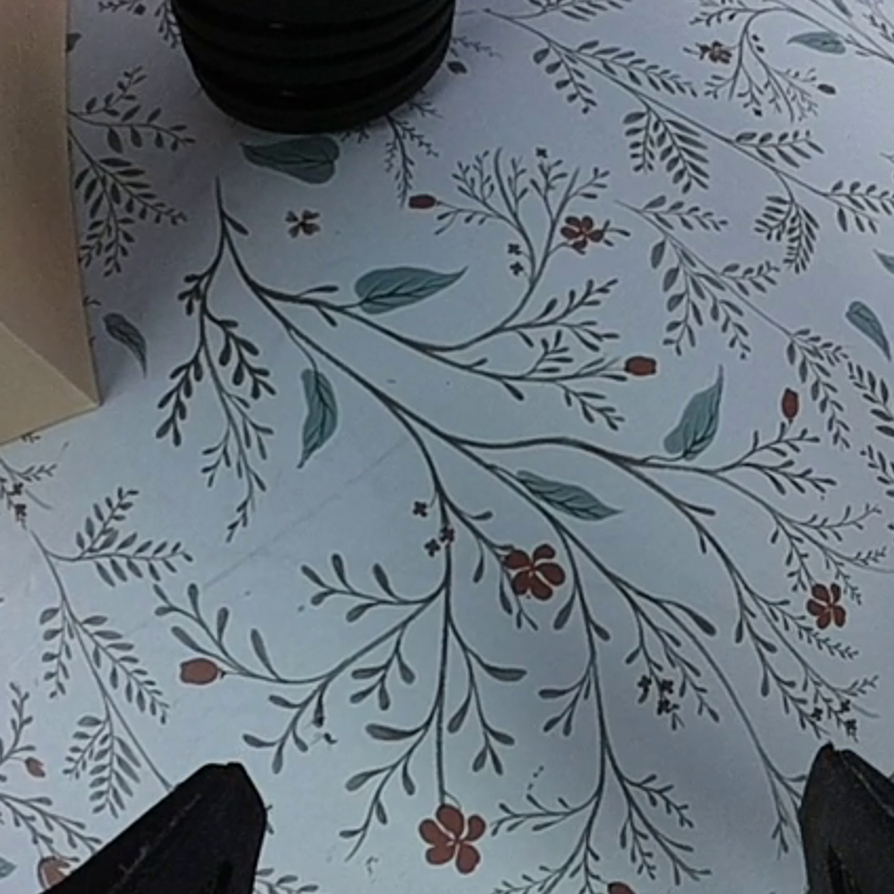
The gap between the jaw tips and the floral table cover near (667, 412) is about 13.6 centimeters.
